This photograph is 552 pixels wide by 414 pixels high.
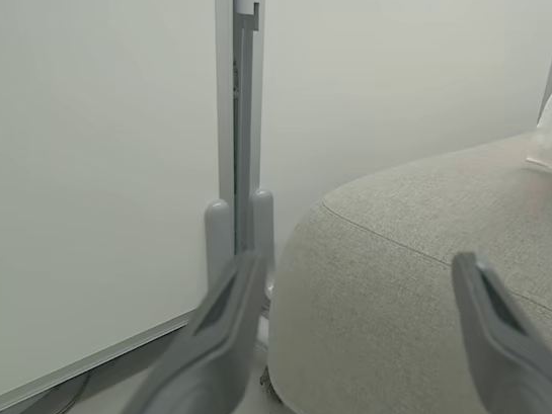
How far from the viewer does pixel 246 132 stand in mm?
716

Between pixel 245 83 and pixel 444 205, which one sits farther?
pixel 245 83

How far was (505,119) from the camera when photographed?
1.237 meters

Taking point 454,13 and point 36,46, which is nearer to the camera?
point 36,46

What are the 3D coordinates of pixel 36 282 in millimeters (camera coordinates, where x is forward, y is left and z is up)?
(585, 254, -83)

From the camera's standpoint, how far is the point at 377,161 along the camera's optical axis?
3.050 feet

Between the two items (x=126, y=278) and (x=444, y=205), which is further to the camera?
(x=126, y=278)

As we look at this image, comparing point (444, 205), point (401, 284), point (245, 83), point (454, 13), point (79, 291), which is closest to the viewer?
point (401, 284)

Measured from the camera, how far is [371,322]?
1.286ft

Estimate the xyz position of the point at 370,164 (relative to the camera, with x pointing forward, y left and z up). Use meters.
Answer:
(0.919, -0.179, 0.081)

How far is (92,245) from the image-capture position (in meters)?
0.615

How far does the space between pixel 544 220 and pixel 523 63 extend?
0.994m

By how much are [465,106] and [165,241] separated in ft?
2.443

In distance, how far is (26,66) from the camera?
0.515 m

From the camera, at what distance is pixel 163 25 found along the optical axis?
1.933ft

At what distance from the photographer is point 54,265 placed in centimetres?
59.2

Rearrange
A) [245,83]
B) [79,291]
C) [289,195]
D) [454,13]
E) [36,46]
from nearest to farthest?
[36,46], [79,291], [245,83], [289,195], [454,13]

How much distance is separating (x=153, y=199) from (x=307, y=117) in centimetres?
27.0

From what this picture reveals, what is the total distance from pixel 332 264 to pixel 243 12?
38.0cm

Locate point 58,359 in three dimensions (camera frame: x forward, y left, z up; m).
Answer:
(0.630, 0.253, -0.182)

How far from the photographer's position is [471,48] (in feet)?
3.302

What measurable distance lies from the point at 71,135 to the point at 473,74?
2.749 ft

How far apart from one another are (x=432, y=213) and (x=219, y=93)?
362 mm
